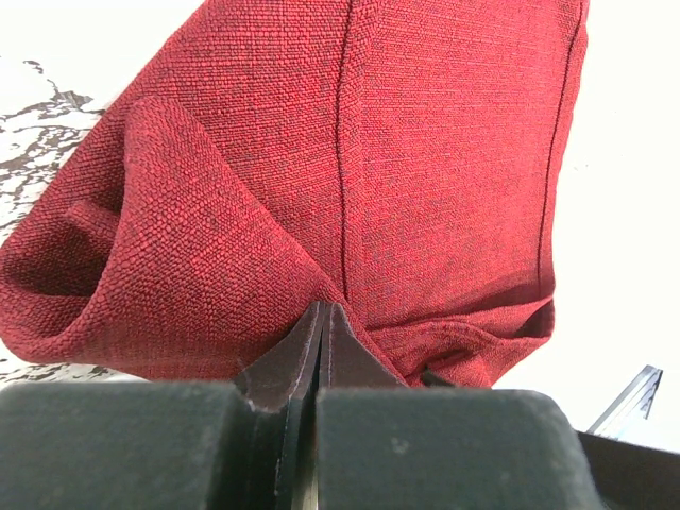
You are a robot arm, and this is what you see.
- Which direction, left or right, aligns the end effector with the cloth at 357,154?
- Horizontally, the cloth at 357,154 is offset from the gripper to the right.
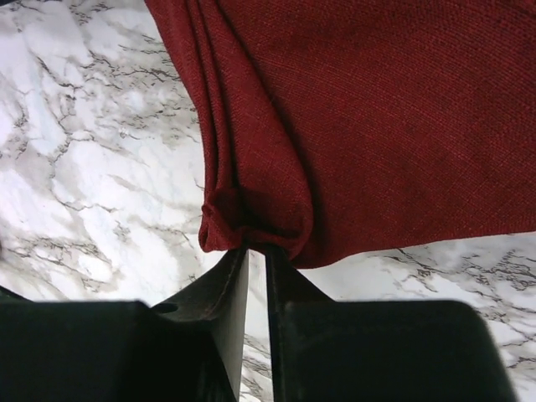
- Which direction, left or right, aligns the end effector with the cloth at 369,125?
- Horizontally, the cloth at 369,125 is offset from the gripper to the right.
